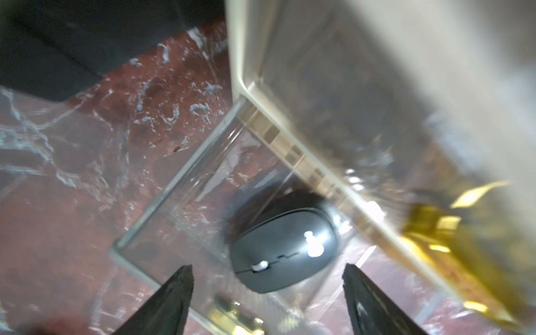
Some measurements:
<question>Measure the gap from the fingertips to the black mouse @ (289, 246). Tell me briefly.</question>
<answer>Close to 5.2 centimeters.</answer>
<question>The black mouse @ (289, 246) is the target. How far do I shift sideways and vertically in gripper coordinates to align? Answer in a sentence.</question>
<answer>It's 1.6 centimeters right and 2.8 centimeters down in the gripper's frame.</answer>
